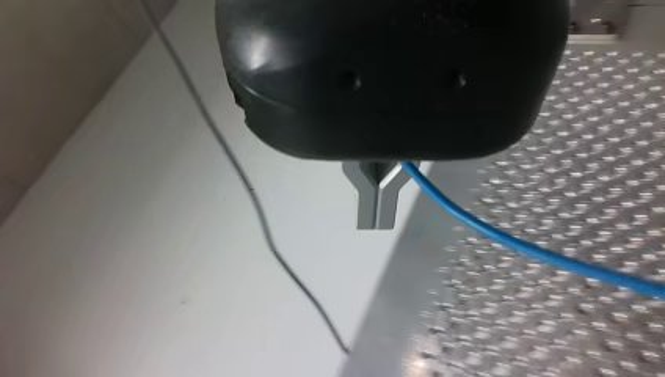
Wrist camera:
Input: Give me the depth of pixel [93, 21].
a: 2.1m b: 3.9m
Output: a: 2.1m
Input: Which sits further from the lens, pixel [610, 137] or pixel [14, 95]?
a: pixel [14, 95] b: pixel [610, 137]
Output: a: pixel [14, 95]
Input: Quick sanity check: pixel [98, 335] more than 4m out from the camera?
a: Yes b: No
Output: b: No
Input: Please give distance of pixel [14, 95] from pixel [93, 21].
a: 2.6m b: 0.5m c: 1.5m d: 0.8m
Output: b: 0.5m
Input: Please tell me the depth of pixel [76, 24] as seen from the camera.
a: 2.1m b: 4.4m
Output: a: 2.1m
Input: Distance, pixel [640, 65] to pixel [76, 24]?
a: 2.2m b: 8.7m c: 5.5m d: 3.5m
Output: a: 2.2m
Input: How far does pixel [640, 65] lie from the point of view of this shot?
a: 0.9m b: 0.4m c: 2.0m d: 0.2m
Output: b: 0.4m
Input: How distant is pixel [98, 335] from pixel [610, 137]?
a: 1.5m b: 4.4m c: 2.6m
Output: a: 1.5m
